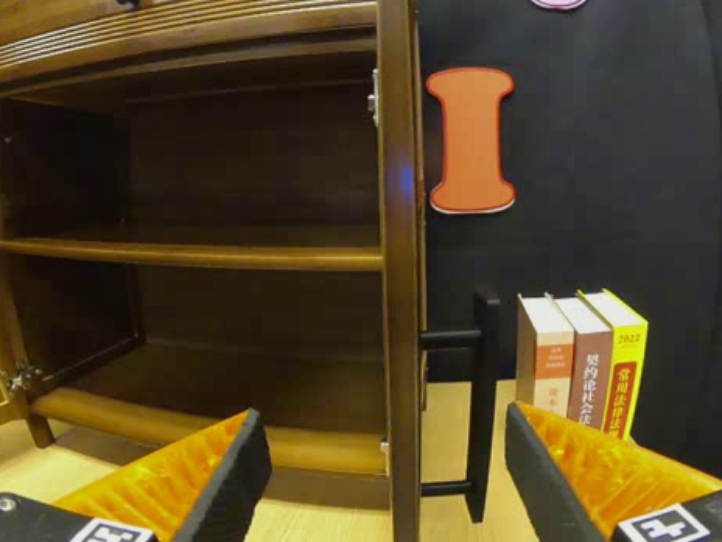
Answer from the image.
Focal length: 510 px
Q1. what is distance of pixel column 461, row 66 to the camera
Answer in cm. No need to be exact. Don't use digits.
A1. Ninety-four centimetres.

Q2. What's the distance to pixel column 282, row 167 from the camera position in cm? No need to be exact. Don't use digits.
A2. Eighty-six centimetres.

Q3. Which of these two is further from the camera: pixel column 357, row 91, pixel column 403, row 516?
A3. Pixel column 357, row 91.

